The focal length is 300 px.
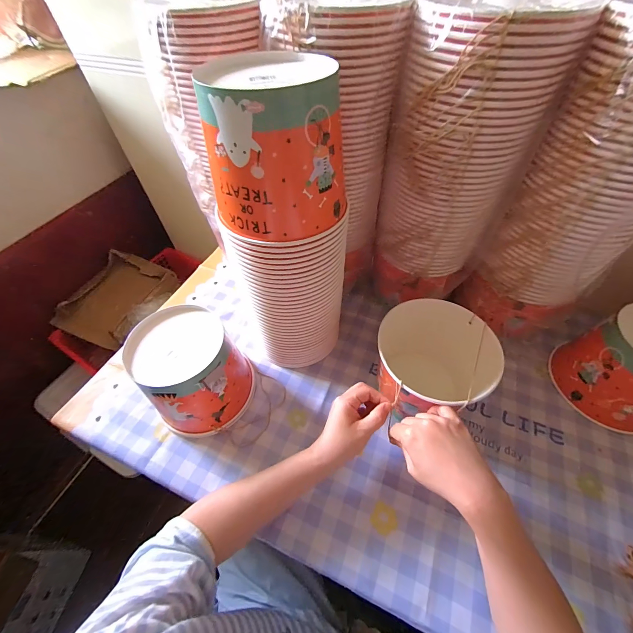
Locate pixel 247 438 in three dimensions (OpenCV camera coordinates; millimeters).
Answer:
(-106, 189, 459)

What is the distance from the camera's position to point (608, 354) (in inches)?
16.64

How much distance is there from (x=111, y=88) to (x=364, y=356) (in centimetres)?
93.4

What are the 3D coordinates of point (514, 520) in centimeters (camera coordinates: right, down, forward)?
(18.1, 18.7, 27.1)

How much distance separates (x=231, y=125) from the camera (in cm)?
25.0

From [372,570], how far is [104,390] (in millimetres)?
492

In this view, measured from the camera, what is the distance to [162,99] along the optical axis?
40.4 cm

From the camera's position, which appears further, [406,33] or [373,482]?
[373,482]

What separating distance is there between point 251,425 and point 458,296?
0.407 meters

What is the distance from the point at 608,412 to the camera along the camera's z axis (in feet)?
1.466

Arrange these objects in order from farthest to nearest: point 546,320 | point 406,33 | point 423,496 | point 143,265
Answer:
point 143,265 → point 546,320 → point 423,496 → point 406,33

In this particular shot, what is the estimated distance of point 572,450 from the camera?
444 mm

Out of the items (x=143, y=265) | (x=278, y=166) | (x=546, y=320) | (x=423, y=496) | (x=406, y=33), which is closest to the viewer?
(x=278, y=166)

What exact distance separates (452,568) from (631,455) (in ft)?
1.089

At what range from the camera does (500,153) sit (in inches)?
13.42

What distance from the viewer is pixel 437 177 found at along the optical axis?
0.356m

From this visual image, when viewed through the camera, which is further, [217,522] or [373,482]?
[373,482]

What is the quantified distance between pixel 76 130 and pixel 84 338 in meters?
0.626

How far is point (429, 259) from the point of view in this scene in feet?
1.469

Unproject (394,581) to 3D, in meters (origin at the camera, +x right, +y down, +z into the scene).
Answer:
(0.094, 0.320, 0.358)

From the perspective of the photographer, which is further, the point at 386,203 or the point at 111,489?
the point at 111,489

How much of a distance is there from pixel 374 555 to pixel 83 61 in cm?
114.2

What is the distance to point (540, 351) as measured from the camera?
1.793ft
